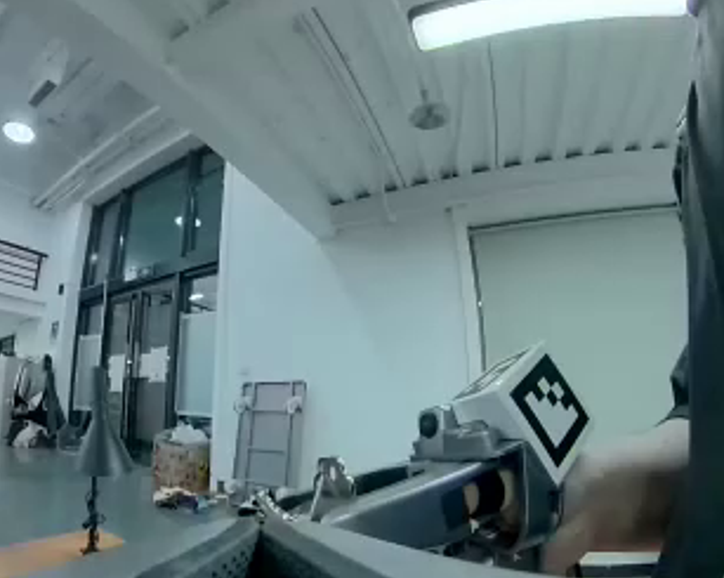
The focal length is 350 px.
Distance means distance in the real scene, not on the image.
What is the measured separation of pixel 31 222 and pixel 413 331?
5.876 meters

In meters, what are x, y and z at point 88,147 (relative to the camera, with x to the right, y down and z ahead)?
(-3.782, -2.271, 4.119)

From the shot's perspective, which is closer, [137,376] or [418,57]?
[418,57]

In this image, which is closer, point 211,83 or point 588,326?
point 211,83

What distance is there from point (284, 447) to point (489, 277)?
2.150 m

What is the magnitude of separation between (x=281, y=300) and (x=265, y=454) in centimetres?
138.5

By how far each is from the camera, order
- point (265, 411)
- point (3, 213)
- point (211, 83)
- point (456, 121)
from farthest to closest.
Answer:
point (3, 213) > point (265, 411) > point (456, 121) > point (211, 83)

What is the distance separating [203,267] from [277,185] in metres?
1.987

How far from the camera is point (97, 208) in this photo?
15.417 feet

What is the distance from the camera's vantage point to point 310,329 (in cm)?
303.7

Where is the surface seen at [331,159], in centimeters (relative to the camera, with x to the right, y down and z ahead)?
(-19.8, -96.4, 264.4)

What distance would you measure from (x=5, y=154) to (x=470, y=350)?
642.4 centimetres

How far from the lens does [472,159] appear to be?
284.3cm

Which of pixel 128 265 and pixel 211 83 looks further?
pixel 128 265

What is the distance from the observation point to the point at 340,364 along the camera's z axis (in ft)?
9.449

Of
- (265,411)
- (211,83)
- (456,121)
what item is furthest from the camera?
(265,411)

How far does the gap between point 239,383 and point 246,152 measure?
202.4cm

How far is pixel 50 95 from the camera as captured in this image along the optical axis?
3.167m

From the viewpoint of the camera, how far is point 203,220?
4.208m

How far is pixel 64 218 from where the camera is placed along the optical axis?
4.431 meters

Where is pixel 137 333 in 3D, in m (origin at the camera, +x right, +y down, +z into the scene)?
(-2.906, 0.526, 4.018)

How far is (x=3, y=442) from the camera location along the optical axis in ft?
9.874

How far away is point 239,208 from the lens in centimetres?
362.1
